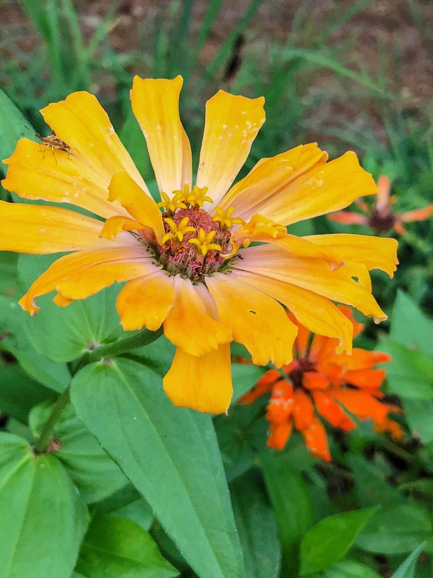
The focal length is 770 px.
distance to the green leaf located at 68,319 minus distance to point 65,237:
3 cm.
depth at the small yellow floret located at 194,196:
17 cm.
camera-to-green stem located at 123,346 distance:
15 cm.
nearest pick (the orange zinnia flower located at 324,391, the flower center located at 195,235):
The flower center.
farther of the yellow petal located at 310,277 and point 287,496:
Point 287,496.
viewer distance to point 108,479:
17 cm.
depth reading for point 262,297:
15 cm.
